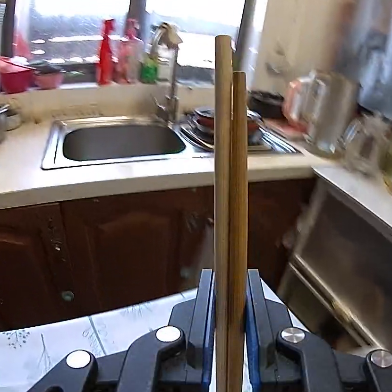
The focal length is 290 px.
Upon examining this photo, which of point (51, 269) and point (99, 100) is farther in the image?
point (99, 100)

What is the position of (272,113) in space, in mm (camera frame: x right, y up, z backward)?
(330, 363, -1205)

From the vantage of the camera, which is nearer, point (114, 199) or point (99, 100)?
point (114, 199)

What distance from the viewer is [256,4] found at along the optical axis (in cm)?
130.0

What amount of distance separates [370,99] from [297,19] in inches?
26.29

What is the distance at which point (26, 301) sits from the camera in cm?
71.0

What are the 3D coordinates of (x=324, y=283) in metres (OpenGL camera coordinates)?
(0.438, -0.300, -0.891)

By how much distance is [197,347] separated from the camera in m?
0.077

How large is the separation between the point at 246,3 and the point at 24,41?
3.889ft

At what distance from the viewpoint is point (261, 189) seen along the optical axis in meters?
0.859

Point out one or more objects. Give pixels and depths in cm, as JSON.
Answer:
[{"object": "sink", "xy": [122, 142], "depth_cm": 93.3}]

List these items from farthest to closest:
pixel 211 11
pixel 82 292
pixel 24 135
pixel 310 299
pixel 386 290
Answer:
pixel 211 11, pixel 310 299, pixel 24 135, pixel 82 292, pixel 386 290

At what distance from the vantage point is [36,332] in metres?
0.392

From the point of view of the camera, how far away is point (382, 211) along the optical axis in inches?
26.27

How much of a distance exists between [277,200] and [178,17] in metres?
1.091

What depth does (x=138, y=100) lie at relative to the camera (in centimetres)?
116.9

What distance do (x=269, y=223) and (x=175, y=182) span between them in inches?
15.90

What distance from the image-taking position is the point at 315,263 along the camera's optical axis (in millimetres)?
936
